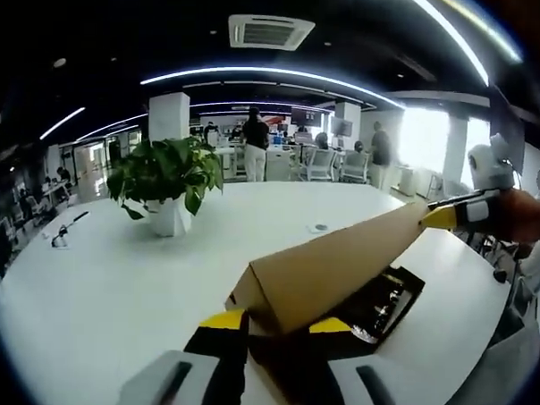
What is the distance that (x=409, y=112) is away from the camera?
11.756ft

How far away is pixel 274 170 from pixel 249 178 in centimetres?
48.2

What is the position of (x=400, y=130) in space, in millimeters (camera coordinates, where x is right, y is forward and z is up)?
(3540, 4039, 2111)

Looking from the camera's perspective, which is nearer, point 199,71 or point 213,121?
point 199,71

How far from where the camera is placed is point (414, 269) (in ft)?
1.230

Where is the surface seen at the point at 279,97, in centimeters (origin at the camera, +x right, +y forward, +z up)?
(28.6, 567.9, 356.6)

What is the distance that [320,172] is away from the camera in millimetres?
2815

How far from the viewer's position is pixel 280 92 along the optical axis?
205.52 inches

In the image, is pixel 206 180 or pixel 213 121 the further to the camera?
pixel 213 121

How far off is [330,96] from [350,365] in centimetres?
620.6

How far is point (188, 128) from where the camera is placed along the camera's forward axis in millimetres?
5092

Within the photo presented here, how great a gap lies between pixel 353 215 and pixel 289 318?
0.701 meters

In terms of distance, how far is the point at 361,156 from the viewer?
2.874 m

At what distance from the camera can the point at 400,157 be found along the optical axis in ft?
13.448

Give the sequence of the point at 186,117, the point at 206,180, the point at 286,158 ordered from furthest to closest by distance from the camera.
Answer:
the point at 186,117 → the point at 286,158 → the point at 206,180

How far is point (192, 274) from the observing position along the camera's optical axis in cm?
37.3

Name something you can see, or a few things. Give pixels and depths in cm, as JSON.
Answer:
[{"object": "shoe box", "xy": [375, 305], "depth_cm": 22.0}]

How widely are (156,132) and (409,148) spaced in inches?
270.13
